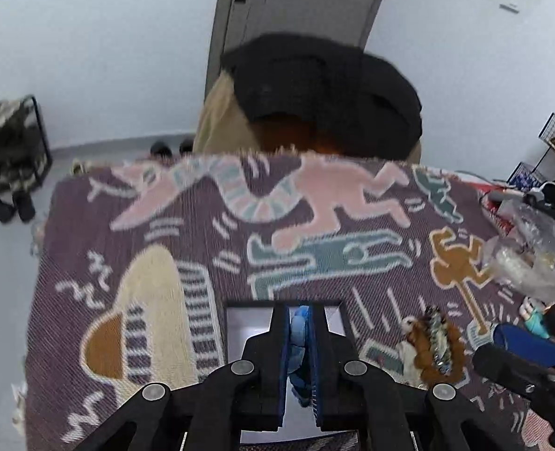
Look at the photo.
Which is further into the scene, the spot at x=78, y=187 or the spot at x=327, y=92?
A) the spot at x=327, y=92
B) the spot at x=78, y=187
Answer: A
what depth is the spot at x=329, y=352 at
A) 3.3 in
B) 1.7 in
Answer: A
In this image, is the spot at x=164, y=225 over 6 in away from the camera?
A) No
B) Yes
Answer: B
